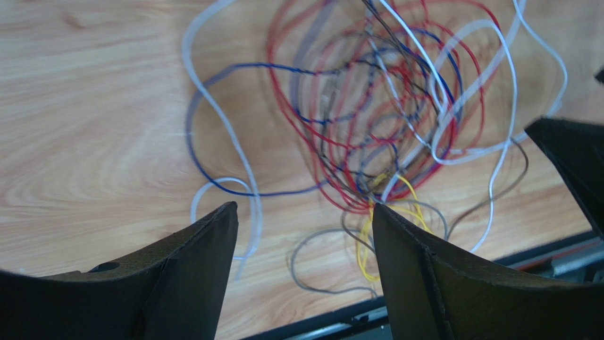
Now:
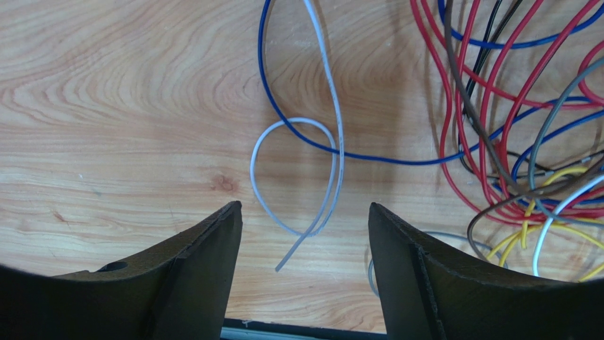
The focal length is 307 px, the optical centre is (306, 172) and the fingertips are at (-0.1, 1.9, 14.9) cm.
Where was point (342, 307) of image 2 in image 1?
[278, 307]
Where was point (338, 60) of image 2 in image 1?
[242, 138]
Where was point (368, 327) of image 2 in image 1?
[300, 316]
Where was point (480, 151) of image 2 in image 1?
[337, 176]
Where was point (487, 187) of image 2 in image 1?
[345, 195]
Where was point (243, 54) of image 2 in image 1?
[174, 143]
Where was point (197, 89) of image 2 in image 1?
[139, 173]
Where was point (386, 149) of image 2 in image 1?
[284, 186]
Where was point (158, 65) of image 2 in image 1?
[105, 161]
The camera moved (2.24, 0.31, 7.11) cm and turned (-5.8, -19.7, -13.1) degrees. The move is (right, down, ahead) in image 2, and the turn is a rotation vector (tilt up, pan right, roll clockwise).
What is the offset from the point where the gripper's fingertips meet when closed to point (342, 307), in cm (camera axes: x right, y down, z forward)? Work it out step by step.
Match in image 1: (278, 307)
Lens distortion: small
Corrected for the turn = (278, 307) rotated by (5.8, 19.7, 13.1) degrees = (357, 275)
Parallax in y = 275 - 307 = -32 px
Pixels from centre = 275 - 172 = 103 px
Depth = (focal length * move down - pixels from centre * move ahead) / parallax = (307 * 0.31 - 103 * 7.11) / (-32) = (95.17 - 732.33) / (-32) = -637.16 / (-32) = 19.9 cm
Right of the camera = (x - centre x) * depth / focal length = (342 - 306) * 19.9 / 307 = 2.3 cm
Down from the camera = (y - centre y) * depth / focal length = (307 - 172) * 19.9 / 307 = 8.8 cm
Offset = (right, down, depth) - fingertips = (2.3, 8.8, 19.9) - (-0.1, 1.9, 14.9) = (2.4, 6.9, 5.0) cm
Between the fingers? no
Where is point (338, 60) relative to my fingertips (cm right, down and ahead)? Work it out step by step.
Match in image 1: (242, 138)
Lens distortion: small
Corrected for the turn = (242, 138) rotated by (5.8, 19.7, 13.1) degrees = (361, 105)
Parallax in y = 105 - 60 = 45 px
Pixels from centre = 105 - 172 = -67 px
Depth = (focal length * move down - pixels from centre * move ahead) / parallax = (307 * 0.31 - (-67) * 7.11) / 45 = (95.17 - (-476.37)) / 45 = 571.54 / 45 = 12.7 cm
Right of the camera = (x - centre x) * depth / focal length = (338 - 306) * 12.7 / 307 = 1.3 cm
Down from the camera = (y - centre y) * depth / focal length = (60 - 172) * 12.7 / 307 = -4.6 cm
Offset = (right, down, depth) - fingertips = (1.3, -4.6, 12.7) - (-0.1, 1.9, 14.9) = (1.4, -6.5, -2.2) cm
Between the fingers? no
